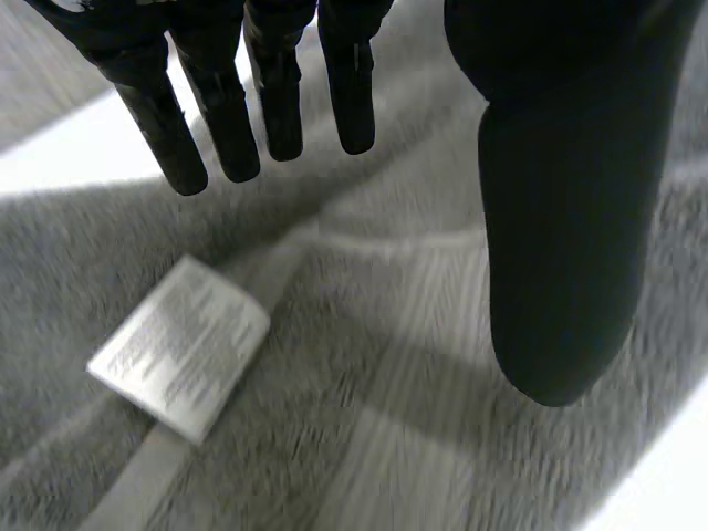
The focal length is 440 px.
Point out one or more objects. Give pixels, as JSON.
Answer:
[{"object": "towel", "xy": [365, 364]}, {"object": "white care label", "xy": [179, 344]}]

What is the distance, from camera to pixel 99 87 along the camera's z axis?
1.835ft

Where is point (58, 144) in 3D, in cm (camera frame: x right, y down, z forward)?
(-33.4, -14.0, 48.3)

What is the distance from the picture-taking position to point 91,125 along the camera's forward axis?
0.501 meters

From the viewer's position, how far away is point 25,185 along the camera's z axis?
0.425 metres

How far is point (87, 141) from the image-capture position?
47.0 centimetres

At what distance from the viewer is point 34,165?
1.501 feet

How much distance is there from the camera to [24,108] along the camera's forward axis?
0.507 metres

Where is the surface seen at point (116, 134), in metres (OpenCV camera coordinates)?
(-0.256, -0.145, 0.462)

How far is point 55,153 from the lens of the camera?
46.7cm

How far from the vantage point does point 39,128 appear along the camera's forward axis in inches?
20.54
